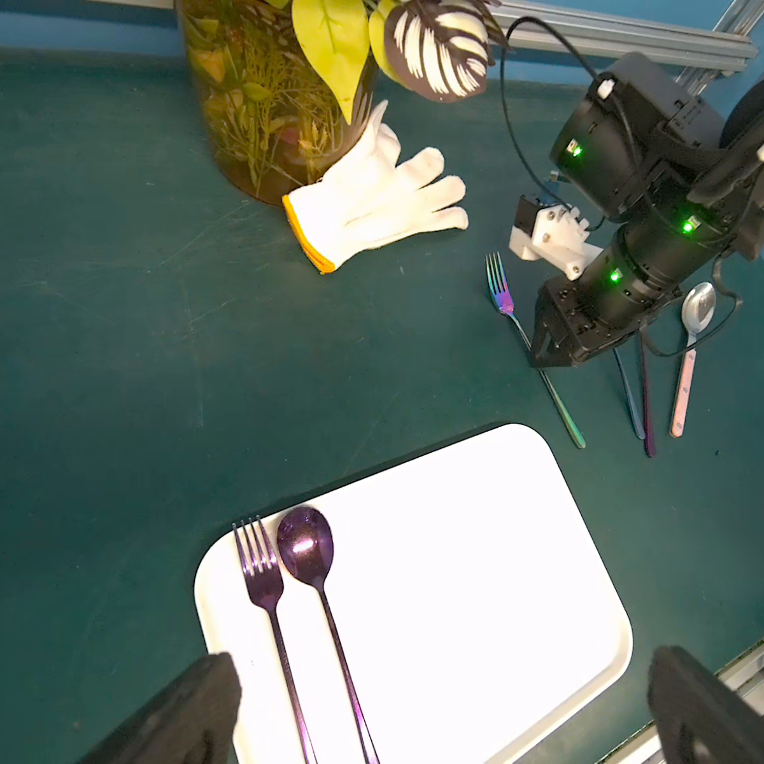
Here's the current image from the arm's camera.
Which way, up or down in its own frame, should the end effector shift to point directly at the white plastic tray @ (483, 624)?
down
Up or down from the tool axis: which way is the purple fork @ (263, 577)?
down
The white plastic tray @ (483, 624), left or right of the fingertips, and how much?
right: 3.2 cm
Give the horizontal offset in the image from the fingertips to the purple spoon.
left: 9.9 cm
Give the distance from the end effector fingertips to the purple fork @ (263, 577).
24.8 cm
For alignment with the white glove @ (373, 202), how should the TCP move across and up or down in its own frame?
left: 6.8 cm and up: 6.9 cm
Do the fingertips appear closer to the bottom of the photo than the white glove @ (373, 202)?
yes
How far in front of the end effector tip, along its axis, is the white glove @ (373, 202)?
39.0 cm
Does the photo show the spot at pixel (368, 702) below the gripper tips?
yes
